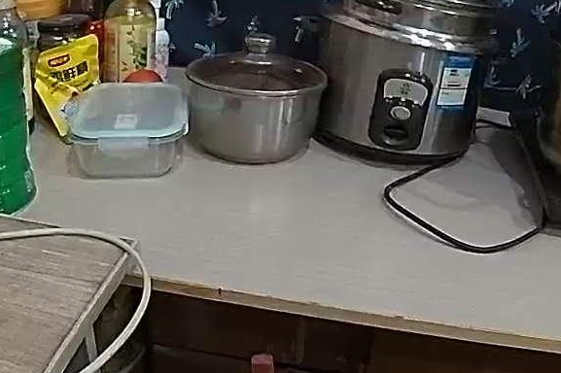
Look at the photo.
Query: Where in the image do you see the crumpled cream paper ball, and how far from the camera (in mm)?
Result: This image doesn't seem to have a crumpled cream paper ball in it.
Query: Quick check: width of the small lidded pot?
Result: I'd estimate 174 mm.
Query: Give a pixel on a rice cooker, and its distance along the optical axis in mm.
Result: (409, 64), 732 mm
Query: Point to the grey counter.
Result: (322, 229)
